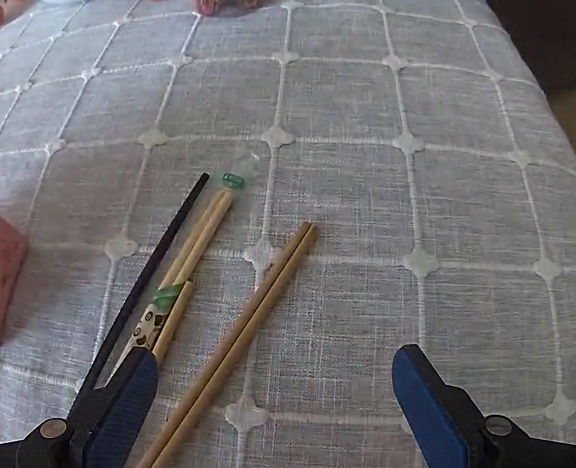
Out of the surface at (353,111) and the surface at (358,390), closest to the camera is the surface at (358,390).
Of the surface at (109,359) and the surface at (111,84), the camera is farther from the surface at (111,84).
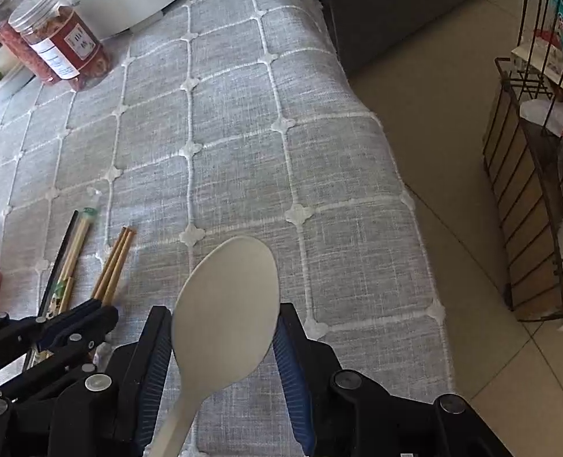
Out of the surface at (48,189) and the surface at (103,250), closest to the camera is the surface at (103,250).
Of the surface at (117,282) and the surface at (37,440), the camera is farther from the surface at (117,282).
